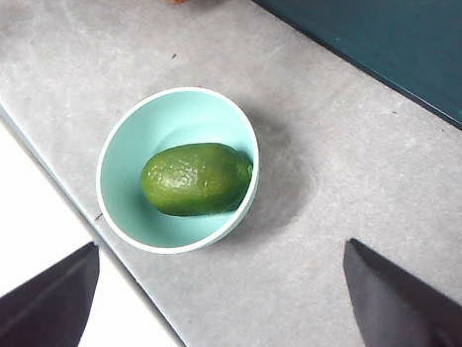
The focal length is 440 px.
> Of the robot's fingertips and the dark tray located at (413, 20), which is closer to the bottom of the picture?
the robot's fingertips
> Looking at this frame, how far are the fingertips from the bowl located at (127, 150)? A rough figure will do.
23 cm
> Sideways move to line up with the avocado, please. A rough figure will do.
left by 2 cm
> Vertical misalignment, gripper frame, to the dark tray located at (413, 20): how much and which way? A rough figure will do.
up by 4 cm
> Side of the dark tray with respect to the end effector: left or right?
right
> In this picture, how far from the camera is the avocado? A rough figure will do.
30 cm
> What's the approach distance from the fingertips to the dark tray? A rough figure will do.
26 cm
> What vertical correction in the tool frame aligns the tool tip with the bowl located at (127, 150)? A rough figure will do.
down by 5 cm
